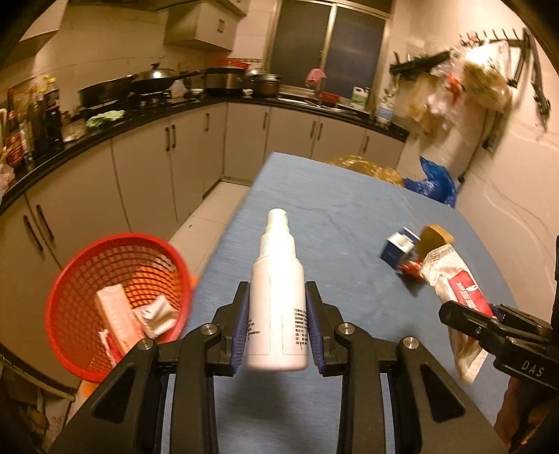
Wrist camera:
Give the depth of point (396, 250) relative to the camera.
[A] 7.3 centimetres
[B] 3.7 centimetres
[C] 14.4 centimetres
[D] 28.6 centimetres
D
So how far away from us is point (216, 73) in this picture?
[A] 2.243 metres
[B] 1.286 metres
B
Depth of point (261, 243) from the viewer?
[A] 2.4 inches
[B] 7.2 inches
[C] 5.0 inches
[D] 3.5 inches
C
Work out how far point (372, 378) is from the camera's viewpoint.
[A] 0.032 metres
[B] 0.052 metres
B
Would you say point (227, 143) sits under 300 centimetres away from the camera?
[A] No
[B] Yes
B
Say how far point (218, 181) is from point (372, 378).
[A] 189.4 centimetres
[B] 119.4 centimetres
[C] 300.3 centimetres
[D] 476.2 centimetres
A
